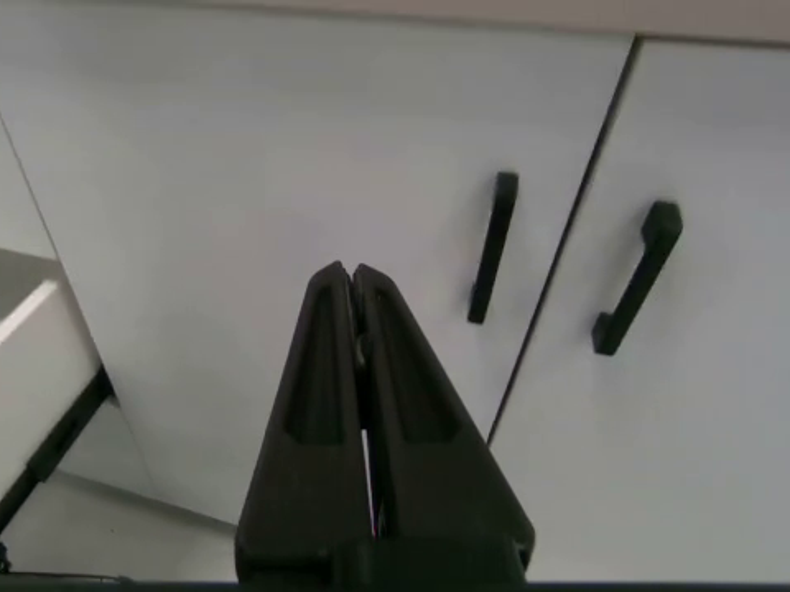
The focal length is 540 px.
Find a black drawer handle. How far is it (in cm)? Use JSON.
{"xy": [664, 224], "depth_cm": 24.9}
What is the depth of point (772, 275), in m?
0.272
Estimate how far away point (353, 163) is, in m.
0.307
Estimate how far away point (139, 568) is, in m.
0.785
